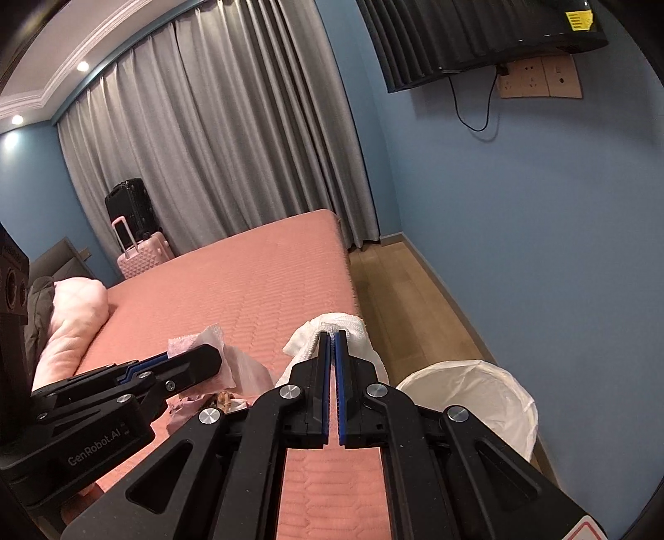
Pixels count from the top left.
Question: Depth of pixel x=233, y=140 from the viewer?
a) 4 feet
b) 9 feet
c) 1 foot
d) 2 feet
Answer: a)

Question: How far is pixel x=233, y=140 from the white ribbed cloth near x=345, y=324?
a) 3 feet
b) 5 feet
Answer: b)

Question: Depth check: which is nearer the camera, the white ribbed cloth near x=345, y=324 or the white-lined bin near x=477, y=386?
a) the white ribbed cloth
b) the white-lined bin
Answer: a)

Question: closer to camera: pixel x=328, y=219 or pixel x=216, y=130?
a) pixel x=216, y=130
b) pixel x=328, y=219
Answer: b)

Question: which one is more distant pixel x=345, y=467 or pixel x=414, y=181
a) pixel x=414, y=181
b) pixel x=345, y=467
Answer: a)

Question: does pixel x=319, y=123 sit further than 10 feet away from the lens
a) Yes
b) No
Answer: b)

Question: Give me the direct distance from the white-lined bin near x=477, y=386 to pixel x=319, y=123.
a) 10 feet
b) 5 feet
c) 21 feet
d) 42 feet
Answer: b)

